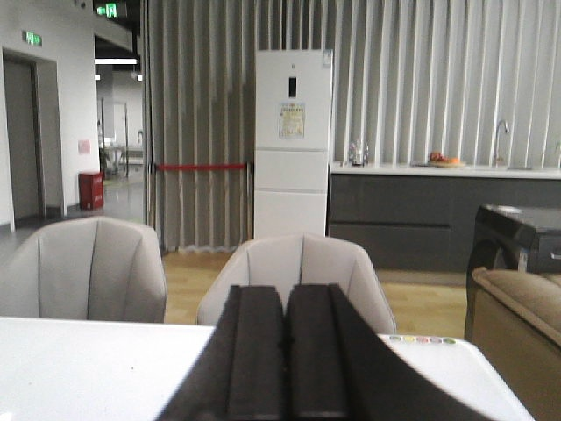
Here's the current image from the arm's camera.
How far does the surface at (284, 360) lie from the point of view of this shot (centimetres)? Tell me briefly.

Estimated at 8.9 cm.

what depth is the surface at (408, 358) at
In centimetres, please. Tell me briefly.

Close to 85.8 cm.

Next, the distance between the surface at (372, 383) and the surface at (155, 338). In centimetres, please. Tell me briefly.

Straight line: 91.3 cm.

